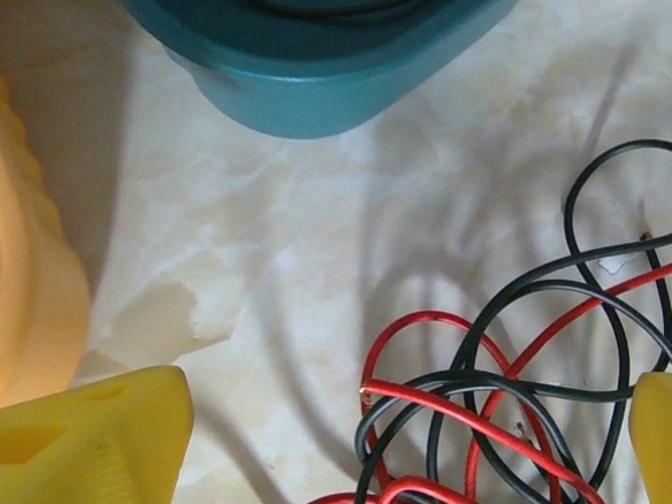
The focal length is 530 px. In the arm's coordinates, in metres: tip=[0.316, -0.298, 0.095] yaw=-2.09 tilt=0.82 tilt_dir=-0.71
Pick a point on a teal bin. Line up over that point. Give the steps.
Teal bin: at (290, 78)
Going straight down, the gripper lands at: (368, 396)
Offset right in the image ≈ -0.027 m
Offset up in the image ≈ 0.069 m
Image right, in the arm's axes = (cos(yaw), sin(yaw)) = (cos(-2.09), sin(-2.09)) = (-0.496, -0.868)
Image up, in the arm's axes = (-sin(yaw), cos(yaw)) = (0.868, -0.496)
Move = offset right × image right + offset up × image up = -0.027 × (-0.496, -0.868) + 0.069 × (0.868, -0.496) = (0.073, -0.011) m
Target = tip + move = (0.316, -0.298) + (0.073, -0.011) = (0.389, -0.309) m
Distance to move = √(0.073² + (-0.011)²) = 0.074 m
Already lined up (within 0.02 m)? 0.074 ≥ 0.02, so no
